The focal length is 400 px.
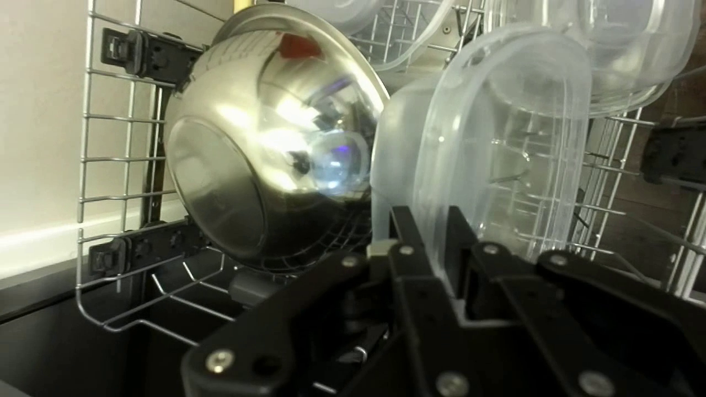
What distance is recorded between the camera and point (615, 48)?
0.34 metres

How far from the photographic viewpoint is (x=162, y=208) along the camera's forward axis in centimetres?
48.0

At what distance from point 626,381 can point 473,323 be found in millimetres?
33

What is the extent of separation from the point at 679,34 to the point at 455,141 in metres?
0.31

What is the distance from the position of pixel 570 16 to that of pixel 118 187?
1.649ft

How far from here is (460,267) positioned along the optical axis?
138mm

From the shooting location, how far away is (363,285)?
0.12 metres

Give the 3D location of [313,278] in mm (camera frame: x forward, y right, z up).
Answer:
(112, -12, -22)

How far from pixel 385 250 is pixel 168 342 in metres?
0.34

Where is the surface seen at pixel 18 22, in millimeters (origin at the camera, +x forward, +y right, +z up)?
(396, -330, 173)

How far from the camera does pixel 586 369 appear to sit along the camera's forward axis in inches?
2.83

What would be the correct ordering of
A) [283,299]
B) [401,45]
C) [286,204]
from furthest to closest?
[401,45], [286,204], [283,299]

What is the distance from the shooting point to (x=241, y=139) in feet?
1.03

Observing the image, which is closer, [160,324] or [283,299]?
[283,299]

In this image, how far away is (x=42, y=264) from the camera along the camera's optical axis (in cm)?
41.3

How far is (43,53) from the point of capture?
0.42 metres

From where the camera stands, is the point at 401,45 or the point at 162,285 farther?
the point at 162,285

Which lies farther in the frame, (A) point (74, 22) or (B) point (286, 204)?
(A) point (74, 22)

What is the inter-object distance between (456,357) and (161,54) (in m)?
0.43

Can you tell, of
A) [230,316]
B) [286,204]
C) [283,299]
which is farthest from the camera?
[230,316]

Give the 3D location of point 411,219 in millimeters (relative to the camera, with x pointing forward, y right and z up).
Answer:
(154, 21, -8)

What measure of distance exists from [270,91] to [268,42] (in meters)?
0.05

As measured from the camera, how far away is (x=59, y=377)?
31.7 cm
